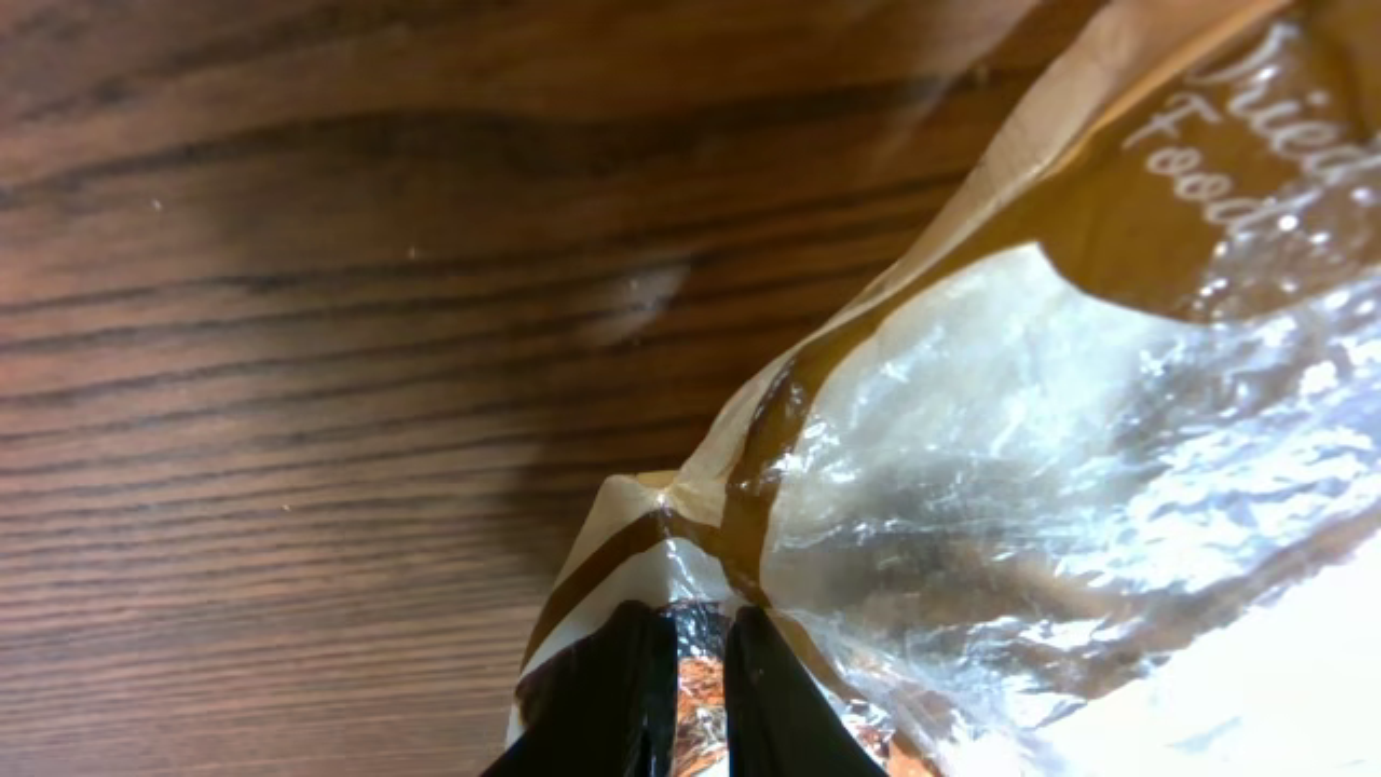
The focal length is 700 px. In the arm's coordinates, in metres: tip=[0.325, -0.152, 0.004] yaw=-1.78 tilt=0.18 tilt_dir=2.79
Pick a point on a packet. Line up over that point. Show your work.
Packet: at (1023, 497)
Spot straight below the gripper: (685, 638)
Offset right in the image ≈ 0.041 m
Offset up in the image ≈ 0.022 m
Image right, in the arm's axes = (cos(yaw), sin(yaw)) = (cos(-1.78), sin(-1.78)) = (-0.208, -0.978)
Image up, in the arm's axes = (-sin(yaw), cos(yaw)) = (0.978, -0.208)
Move = offset right × image right + offset up × image up = 0.041 × (-0.208, -0.978) + 0.022 × (0.978, -0.208) = (0.013, -0.045) m
Goal = tip + move = (0.325, -0.152) + (0.013, -0.045) = (0.338, -0.197) m
Length of the move = √(0.013² + (-0.045)²) = 0.047 m
Already lined up (within 0.02 m)? 0.047 ≥ 0.02, so no
